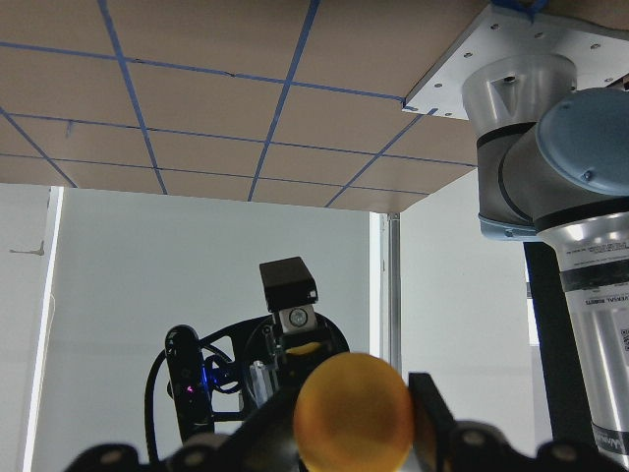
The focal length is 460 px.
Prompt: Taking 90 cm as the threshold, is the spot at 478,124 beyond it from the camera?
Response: no

